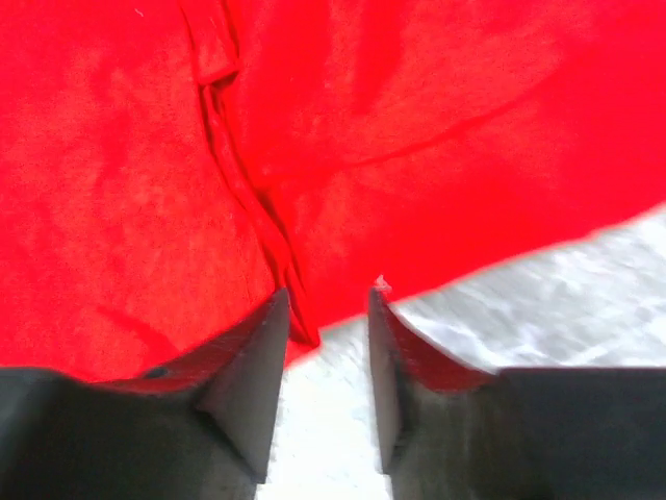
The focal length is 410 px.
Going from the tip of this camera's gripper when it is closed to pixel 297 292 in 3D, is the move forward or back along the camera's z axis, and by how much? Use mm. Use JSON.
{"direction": "forward", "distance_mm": 63}

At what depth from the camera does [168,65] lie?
19.1cm

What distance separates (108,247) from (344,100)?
14.7 cm

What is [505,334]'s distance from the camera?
8.78 inches

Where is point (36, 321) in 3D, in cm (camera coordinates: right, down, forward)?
(-17.5, 4.2, 23.3)

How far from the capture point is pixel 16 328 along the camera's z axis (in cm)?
23.4

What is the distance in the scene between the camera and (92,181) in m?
0.210

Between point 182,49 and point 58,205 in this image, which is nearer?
point 182,49

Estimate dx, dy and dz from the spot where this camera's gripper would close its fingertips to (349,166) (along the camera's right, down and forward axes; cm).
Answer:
(0.9, -5.8, 4.8)

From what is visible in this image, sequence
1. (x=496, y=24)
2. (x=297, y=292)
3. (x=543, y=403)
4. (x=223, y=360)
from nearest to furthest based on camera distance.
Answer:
1. (x=543, y=403)
2. (x=223, y=360)
3. (x=496, y=24)
4. (x=297, y=292)

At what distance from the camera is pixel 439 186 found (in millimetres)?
200

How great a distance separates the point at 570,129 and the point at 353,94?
10.4 cm

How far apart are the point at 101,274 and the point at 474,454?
0.777 ft

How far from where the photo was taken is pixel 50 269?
8.88 inches

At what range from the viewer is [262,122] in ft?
0.618

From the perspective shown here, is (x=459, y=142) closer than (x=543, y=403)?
No

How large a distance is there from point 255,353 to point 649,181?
8.07 inches

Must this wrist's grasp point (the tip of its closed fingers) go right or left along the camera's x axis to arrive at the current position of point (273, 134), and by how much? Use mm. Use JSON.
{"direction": "left", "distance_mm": 26}

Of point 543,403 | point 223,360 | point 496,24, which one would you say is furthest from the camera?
point 496,24

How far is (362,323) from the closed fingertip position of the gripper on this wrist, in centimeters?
8.2

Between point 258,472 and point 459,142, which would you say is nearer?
point 258,472

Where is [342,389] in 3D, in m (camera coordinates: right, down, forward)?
(0.001, 0.082, 0.238)

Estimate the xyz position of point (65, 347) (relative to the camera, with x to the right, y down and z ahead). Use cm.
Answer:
(-16.0, 5.8, 23.4)

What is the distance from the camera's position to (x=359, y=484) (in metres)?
0.254

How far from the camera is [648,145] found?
18.9cm

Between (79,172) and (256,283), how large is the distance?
10.8 cm

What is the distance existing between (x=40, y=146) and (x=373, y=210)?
17.4 cm
